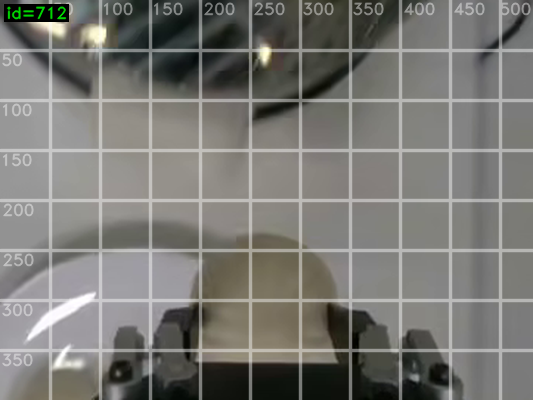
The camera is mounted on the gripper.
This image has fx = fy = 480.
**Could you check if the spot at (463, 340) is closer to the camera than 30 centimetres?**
no

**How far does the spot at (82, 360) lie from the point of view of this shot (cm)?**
43.1

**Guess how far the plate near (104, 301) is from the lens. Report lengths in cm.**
43.4

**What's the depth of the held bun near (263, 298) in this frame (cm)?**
20.8

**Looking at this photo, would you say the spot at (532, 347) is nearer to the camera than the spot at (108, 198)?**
no

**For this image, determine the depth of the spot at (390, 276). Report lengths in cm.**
50.8

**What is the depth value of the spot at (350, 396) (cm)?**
14.7

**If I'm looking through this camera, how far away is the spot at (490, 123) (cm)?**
55.1

